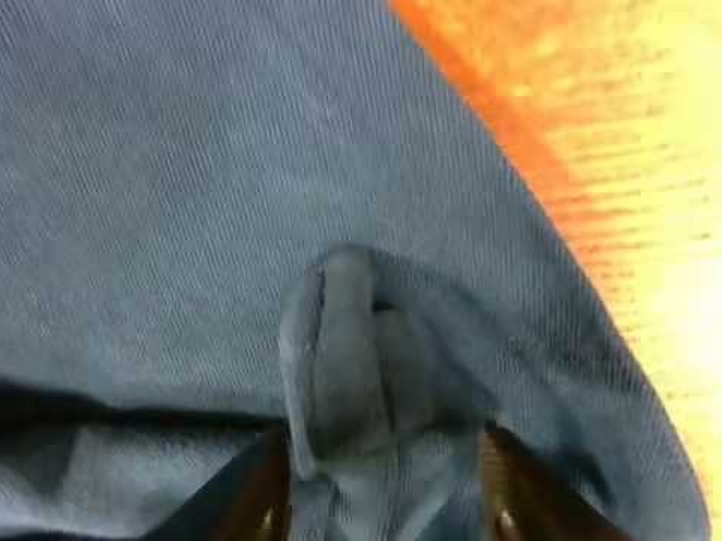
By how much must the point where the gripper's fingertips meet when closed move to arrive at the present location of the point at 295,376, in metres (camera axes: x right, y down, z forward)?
(-0.022, -0.009, 0.024)

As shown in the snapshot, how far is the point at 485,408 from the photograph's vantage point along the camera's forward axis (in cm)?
12.1

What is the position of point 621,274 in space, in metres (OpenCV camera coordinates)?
(0.059, 0.001, 0.105)

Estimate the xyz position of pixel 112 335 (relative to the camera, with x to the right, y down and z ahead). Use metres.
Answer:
(-0.061, 0.016, 0.125)

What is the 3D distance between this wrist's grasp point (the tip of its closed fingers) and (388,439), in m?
0.027

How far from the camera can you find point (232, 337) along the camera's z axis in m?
0.122

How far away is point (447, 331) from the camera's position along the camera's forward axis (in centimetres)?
11.5

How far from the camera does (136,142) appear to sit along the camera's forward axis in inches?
4.17

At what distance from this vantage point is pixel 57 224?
0.116 metres

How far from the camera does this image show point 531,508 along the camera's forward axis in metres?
0.064

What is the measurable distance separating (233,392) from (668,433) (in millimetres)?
108

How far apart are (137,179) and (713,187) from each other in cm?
12.3

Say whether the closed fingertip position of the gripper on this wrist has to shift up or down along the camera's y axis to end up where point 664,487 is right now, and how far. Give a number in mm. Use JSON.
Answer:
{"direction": "down", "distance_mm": 21}

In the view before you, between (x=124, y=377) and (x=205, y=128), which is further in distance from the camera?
(x=124, y=377)

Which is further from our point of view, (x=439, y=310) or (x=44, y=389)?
(x=44, y=389)

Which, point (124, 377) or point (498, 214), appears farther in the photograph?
point (124, 377)

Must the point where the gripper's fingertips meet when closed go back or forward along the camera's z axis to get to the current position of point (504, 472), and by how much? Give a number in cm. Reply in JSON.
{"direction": "back", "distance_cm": 1.8}

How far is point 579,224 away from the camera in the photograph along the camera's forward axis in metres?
0.103

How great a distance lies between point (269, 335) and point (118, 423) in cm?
5.2

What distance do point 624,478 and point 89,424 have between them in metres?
0.141

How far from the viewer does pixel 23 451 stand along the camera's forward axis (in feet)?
0.444

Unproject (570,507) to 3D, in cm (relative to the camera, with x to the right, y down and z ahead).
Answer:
(2.7, 3.0, 6.0)

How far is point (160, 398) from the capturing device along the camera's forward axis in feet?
0.429

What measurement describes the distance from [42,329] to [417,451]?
9.8cm
